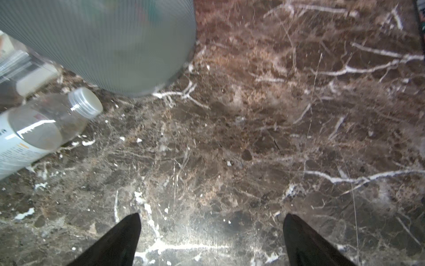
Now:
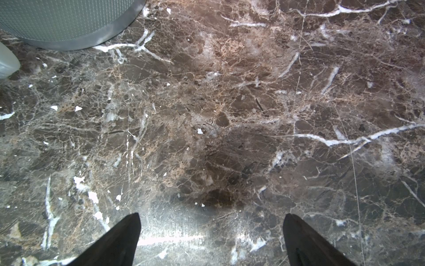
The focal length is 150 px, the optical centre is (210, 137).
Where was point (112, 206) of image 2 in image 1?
[161, 216]
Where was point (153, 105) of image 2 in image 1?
[194, 141]
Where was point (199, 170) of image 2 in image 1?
[227, 194]
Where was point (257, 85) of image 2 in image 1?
[275, 129]
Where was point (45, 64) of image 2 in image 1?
[117, 106]
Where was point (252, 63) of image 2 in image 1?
[271, 111]
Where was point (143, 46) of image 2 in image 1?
[188, 95]
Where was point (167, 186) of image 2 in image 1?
[202, 204]
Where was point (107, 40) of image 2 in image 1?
[162, 89]
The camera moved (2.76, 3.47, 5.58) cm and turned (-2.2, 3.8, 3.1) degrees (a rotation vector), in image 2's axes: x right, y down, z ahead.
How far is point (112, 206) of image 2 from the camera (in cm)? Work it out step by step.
In image 1: (161, 216)
Lens distortion: small, but non-square pixels can throw off triangulation
Depth by eye ≈ 16.7 cm
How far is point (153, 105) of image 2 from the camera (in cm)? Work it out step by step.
In image 1: (194, 141)
Lens distortion: small
Without the rotation = (194, 141) rotated by (2.2, -3.8, -3.1) degrees = (184, 136)
Parallax in x = 184 - 153 = 31 px
Pixels from centre = 184 - 210 = -26 px
Depth = (focal length * move right - pixels from centre * move ahead) / parallax = (150 * 2.76 - (-26) * 5.58) / 31 = (414 - (-145.08)) / 31 = 559.08 / 31 = 18.0 cm
